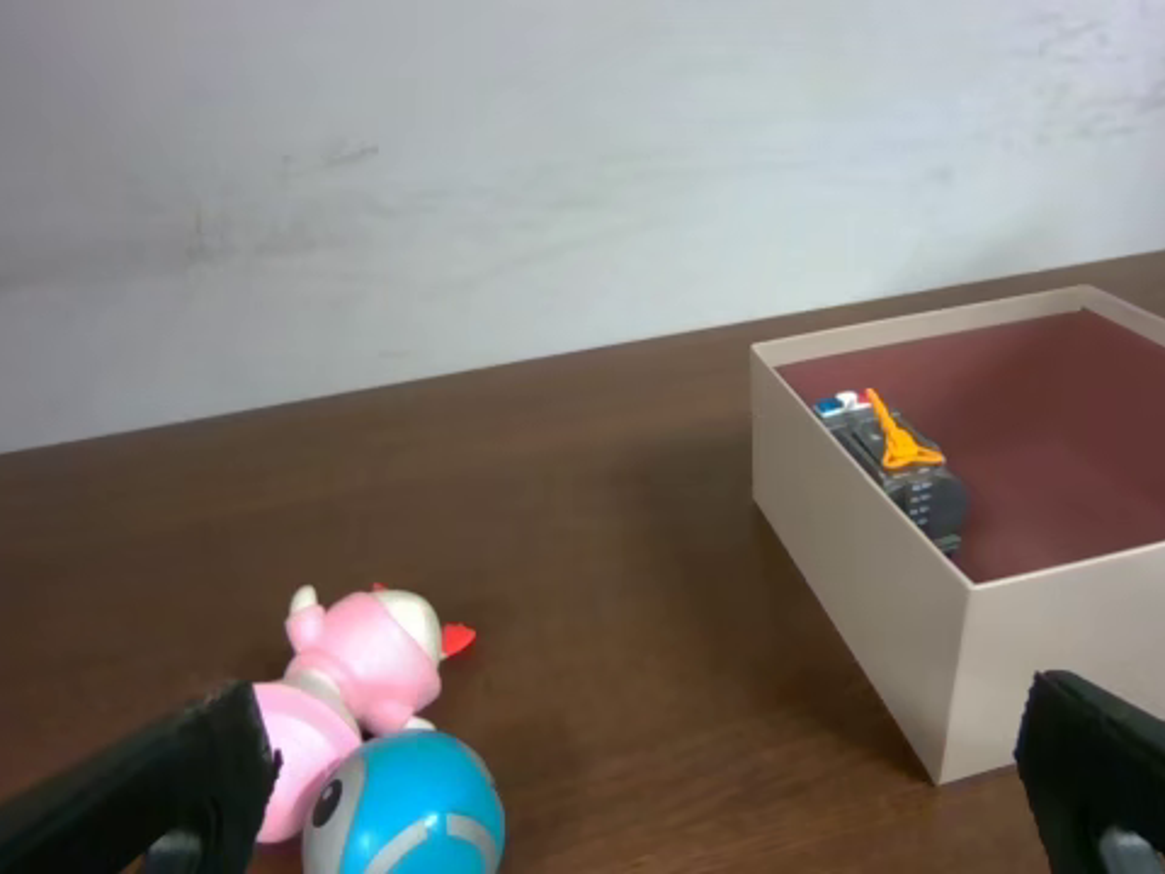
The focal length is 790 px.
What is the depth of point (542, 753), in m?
0.302
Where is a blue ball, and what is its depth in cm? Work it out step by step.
Pixel: (404, 814)
Edges: (316, 802), (498, 802)
Apparent span = 498 - 316 = 182 px
True span: about 5.2 cm
Depth = focal length * true span / apparent span = 790 * 5.2 / 182 = 22.6 cm
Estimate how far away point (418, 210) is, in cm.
56.3
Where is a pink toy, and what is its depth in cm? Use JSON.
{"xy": [372, 644], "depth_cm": 30.4}
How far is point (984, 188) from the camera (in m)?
0.657
